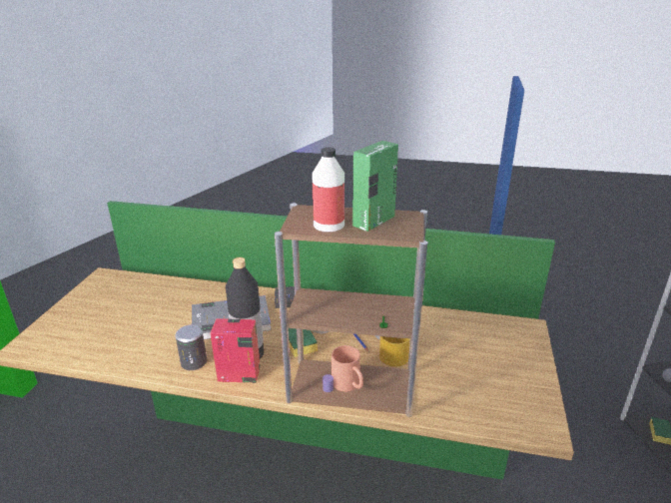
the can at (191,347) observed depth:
1.44 meters
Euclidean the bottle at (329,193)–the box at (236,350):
0.53 meters
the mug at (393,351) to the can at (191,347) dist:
0.55 meters
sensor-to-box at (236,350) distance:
1.38 meters
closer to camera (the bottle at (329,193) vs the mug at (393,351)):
The bottle
